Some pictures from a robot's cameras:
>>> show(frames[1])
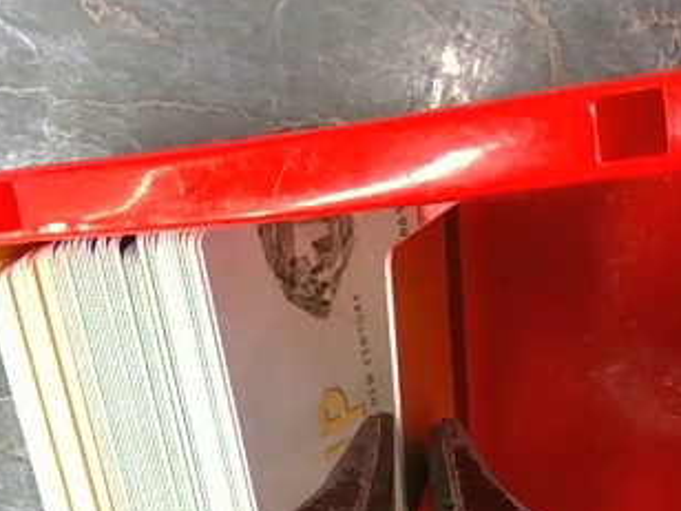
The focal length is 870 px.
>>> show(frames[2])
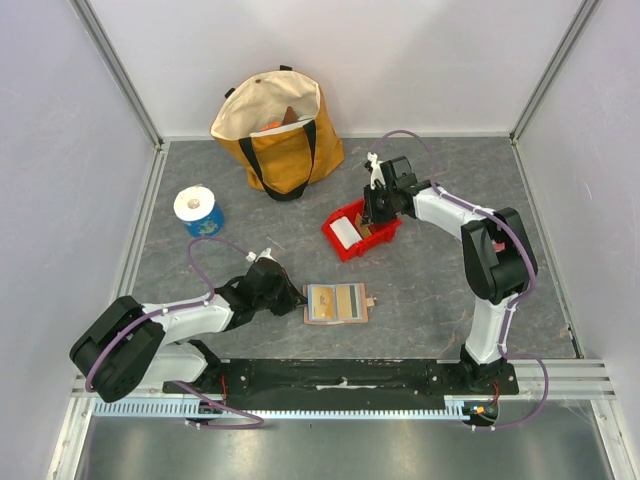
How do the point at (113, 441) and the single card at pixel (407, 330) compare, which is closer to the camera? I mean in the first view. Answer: Pretty sure it's the single card at pixel (407, 330).
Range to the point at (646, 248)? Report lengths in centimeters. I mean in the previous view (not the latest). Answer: That's 16.1cm.
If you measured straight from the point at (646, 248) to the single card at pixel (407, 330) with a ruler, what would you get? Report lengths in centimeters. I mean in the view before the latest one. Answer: roughly 5.6cm
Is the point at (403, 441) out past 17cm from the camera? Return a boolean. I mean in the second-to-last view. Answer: false
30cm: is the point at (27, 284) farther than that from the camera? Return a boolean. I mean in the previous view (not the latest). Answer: false
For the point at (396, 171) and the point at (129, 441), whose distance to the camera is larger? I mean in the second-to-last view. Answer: Looks like the point at (129, 441).
